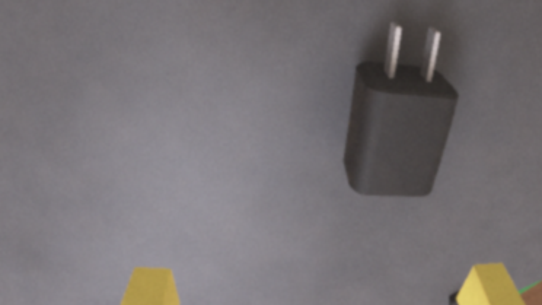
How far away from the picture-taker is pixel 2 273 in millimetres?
200

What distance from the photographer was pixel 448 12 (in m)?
0.121

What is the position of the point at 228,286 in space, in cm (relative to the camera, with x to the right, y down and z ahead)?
(-2.2, 6.9, 19.7)

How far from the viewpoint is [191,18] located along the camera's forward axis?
0.410ft

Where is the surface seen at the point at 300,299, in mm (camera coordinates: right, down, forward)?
(16, 79, 202)

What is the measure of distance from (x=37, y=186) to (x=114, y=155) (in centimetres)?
4.8

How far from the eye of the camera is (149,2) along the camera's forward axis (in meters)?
0.122

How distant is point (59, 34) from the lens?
126 mm

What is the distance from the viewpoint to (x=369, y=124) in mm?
118

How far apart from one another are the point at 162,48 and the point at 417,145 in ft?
0.296

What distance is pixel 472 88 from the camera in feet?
0.446

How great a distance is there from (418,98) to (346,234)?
8.4 cm

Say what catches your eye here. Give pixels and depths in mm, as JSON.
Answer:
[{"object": "plug", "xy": [398, 123], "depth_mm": 116}]

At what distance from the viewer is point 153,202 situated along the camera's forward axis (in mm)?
167
